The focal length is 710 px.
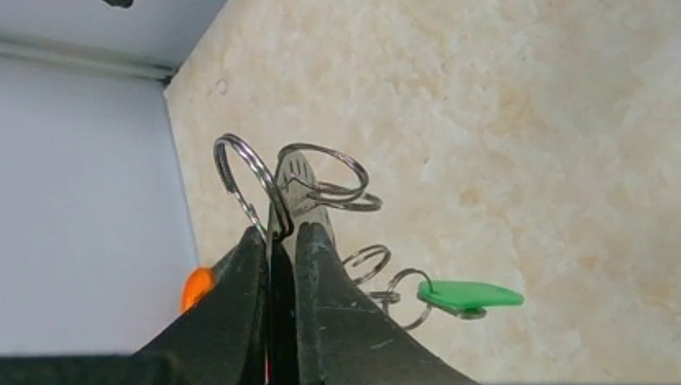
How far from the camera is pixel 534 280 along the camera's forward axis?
0.527m

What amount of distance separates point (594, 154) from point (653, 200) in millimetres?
51

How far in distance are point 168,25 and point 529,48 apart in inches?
23.96

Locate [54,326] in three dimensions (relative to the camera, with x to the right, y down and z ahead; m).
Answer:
(-0.327, 0.153, 0.795)

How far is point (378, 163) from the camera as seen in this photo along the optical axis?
2.177 feet

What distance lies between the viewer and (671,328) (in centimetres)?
45.1

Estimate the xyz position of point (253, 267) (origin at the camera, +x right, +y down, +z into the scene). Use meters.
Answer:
(-0.015, 0.013, 0.123)

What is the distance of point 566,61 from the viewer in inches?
20.24

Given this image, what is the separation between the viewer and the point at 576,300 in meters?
0.501

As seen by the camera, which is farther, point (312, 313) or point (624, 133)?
point (624, 133)

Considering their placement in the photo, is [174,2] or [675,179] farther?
[174,2]

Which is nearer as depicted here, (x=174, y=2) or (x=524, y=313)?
(x=524, y=313)

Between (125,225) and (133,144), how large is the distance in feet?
0.434

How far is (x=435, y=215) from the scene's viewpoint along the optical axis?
0.604 m

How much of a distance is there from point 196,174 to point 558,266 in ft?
1.820

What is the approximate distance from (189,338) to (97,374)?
0.184 ft

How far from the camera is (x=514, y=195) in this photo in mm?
544

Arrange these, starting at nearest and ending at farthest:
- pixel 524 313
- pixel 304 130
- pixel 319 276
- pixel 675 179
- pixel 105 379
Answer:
pixel 105 379, pixel 319 276, pixel 675 179, pixel 524 313, pixel 304 130

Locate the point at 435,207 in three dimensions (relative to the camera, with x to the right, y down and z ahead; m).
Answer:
(0.078, 0.012, 0.604)

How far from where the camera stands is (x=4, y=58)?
36.46 inches

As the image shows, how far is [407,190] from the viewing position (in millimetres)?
631

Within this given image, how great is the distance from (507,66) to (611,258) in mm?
166

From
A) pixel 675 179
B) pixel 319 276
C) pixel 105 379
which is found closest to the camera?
pixel 105 379
